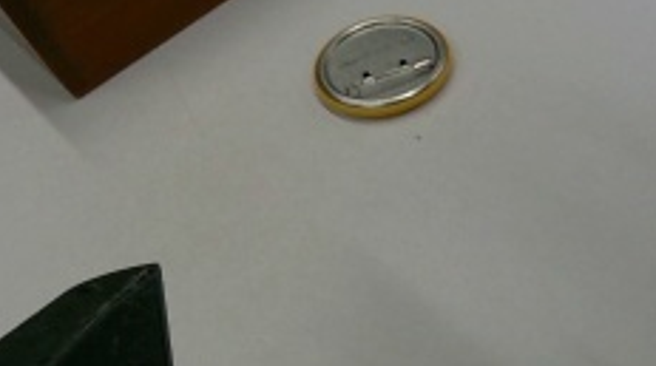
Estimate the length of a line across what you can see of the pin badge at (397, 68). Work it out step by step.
Real size ≈ 4.2 cm
Opposite edges: (316, 68), (450, 68)
Size in pixels = 450 - 316 = 134 px
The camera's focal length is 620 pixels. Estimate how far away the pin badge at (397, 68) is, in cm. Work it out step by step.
Depth = focal length × real size / size in pixels = 620 × 4.2 / 134 = 19.4 cm
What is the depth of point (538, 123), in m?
0.174
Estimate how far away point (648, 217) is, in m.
0.152
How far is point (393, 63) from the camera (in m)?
0.191
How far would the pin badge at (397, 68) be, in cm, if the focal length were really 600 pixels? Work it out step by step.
Depth = focal length × real size / size in pixels = 600 × 4.2 / 134 = 18.8 cm
